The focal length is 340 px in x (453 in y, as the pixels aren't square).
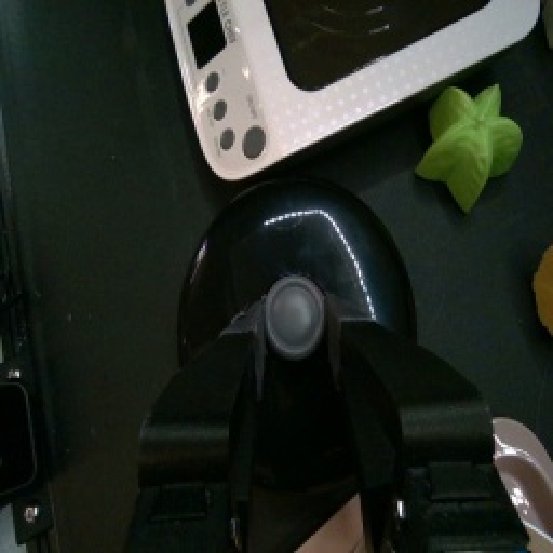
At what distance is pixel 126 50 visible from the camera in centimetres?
22.0

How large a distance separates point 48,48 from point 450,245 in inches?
10.60

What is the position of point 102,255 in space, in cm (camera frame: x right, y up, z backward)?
(-10.2, 0.8, -19.7)

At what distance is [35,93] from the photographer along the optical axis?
0.719ft

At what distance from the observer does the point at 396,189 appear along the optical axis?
0.186m

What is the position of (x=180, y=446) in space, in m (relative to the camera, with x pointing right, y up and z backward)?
(-0.020, -0.027, -0.071)

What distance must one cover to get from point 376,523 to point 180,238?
14.8 cm

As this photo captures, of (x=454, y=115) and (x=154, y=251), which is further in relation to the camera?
(x=154, y=251)

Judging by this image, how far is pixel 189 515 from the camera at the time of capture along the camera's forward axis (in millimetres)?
67

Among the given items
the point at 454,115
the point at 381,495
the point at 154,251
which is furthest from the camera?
the point at 154,251

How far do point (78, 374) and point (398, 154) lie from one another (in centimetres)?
20.0

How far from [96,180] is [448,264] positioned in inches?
8.10

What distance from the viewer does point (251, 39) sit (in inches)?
6.52

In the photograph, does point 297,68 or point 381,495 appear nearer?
point 381,495

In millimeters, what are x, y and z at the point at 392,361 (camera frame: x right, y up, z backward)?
(30, -17, -89)

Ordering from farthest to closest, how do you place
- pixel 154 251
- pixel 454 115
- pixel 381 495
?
1. pixel 154 251
2. pixel 454 115
3. pixel 381 495

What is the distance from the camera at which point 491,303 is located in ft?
0.565

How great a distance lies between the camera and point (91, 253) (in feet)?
0.647

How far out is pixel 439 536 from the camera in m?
0.063

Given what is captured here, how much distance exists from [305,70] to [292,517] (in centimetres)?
16.1

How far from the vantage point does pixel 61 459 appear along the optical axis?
17.8cm

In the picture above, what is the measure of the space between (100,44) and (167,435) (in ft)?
0.738

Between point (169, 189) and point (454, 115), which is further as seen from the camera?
point (169, 189)
